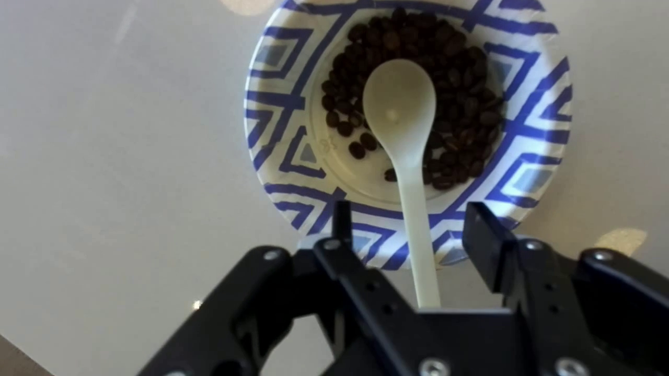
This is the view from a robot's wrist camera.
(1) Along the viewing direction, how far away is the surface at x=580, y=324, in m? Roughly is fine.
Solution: 0.08 m
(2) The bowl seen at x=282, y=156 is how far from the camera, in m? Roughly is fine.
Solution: 0.19 m
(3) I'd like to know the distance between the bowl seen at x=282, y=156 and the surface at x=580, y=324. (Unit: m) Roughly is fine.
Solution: 0.14 m
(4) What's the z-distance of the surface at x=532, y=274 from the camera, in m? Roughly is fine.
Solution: 0.10 m
